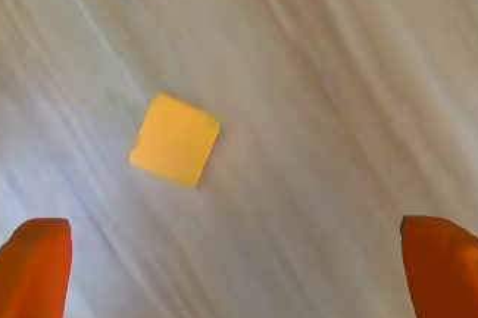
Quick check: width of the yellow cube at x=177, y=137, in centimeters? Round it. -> ~4 cm
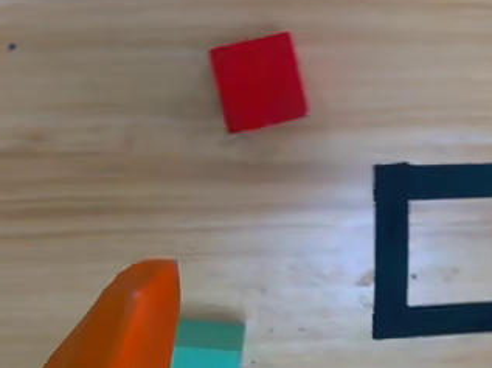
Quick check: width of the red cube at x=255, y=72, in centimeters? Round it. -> ~4 cm
